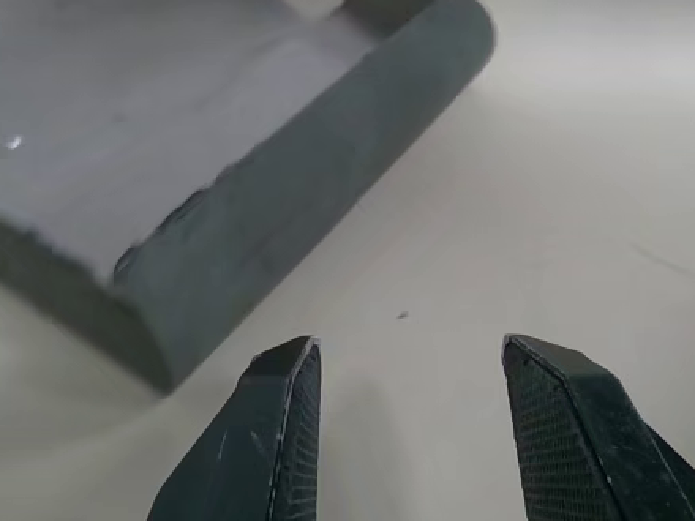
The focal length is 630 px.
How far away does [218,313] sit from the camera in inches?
5.34

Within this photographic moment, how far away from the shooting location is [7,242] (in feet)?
0.450

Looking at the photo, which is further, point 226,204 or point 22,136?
point 22,136

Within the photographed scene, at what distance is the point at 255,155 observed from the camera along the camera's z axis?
5.59 inches

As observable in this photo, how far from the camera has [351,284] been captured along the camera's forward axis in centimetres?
16.0

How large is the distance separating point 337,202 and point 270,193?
0.023 metres

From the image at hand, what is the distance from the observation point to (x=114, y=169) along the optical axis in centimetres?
18.3

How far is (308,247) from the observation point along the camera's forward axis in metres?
0.159

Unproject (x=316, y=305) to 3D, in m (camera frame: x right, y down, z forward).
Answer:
(-0.008, 0.011, 0.155)

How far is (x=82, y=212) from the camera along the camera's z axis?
171mm

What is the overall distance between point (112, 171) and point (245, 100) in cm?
5.0

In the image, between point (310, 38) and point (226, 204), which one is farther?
point (310, 38)

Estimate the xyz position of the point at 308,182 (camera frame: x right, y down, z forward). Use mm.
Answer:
(-9, -19, 152)

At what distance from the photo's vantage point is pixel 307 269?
164 mm

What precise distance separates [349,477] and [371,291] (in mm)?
52

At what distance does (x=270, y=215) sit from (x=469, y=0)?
105 mm

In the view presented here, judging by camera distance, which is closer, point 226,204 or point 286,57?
point 226,204
